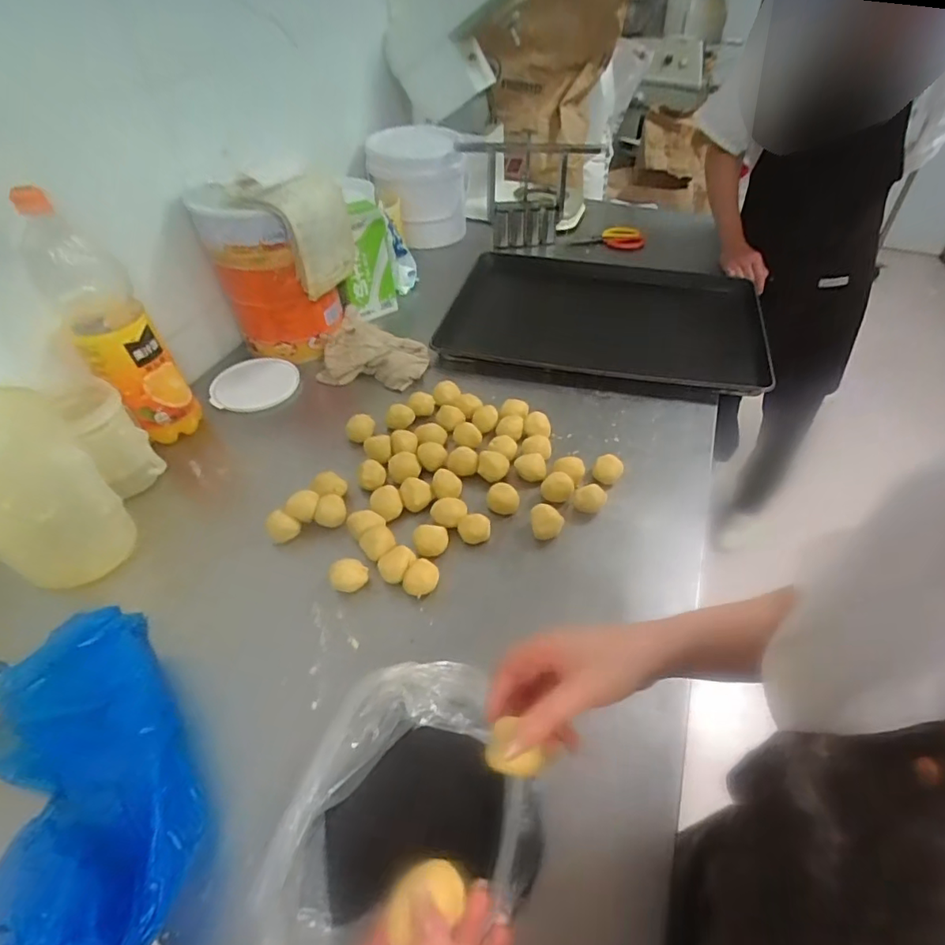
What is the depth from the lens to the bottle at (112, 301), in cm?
71.4
